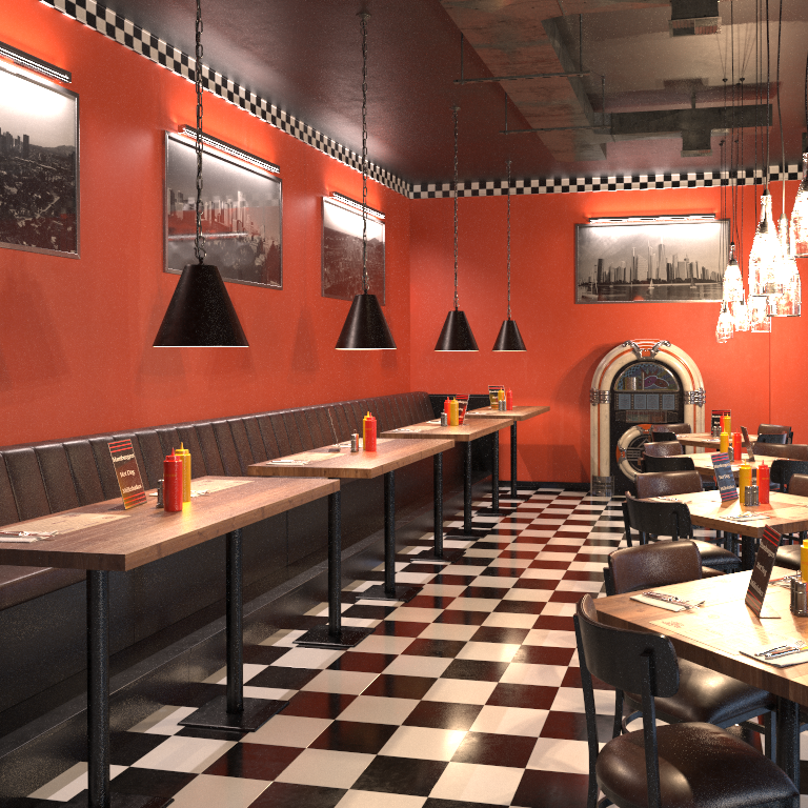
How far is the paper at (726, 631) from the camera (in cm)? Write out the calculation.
Edge pixels: (654, 621), (788, 643)
Actual size ≈ 39.7 cm
Apparent size = √((788 − 654)² + (643 − 621)²) = 136 px
Focal length ≈ 930 px
Distance = focal length × actual size ÷ apparent size = 930 × 39.7 ÷ 136 = 271.5 cm
